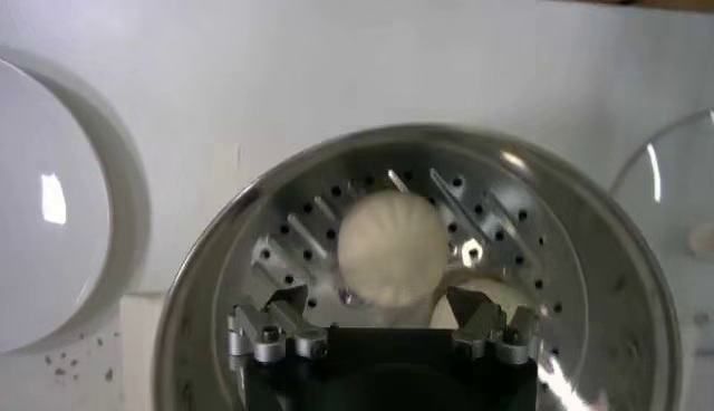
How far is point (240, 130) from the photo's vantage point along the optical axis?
0.397m

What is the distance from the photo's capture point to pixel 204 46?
38.4 centimetres

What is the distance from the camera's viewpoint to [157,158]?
0.399m

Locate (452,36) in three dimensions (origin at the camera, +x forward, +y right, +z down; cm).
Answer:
(39.3, 9.7, -18.5)

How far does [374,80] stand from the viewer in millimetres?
396

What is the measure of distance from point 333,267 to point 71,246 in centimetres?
32.1

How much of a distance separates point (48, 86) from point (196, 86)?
0.505 feet

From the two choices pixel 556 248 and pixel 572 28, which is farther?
pixel 572 28

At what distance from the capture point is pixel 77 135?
0.372 metres

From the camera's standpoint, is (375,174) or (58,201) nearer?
(375,174)

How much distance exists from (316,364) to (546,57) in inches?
15.90

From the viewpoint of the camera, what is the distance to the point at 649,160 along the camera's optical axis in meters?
0.414

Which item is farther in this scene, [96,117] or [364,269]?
[96,117]

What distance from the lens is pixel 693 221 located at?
0.424 m

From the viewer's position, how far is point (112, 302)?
16.54 inches

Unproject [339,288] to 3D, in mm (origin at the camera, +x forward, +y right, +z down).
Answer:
(269, -16, 57)

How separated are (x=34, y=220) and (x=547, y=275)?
0.508 metres
